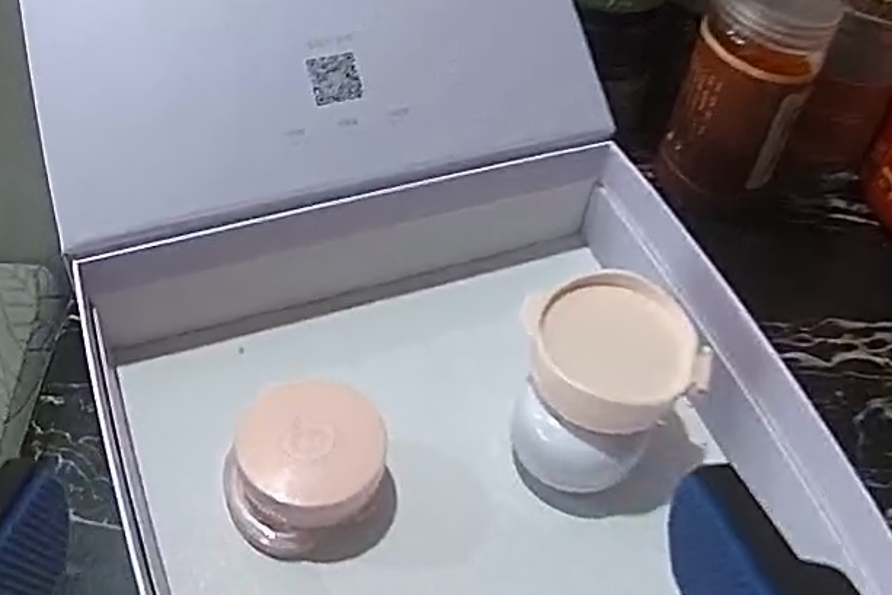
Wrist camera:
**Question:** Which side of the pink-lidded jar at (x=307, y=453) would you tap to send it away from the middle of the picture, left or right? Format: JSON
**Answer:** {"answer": "right"}

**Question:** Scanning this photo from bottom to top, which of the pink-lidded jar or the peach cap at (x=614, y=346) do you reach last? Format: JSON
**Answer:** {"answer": "the peach cap"}

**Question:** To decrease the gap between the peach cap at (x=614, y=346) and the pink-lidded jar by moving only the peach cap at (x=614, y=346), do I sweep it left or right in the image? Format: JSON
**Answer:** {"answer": "left"}

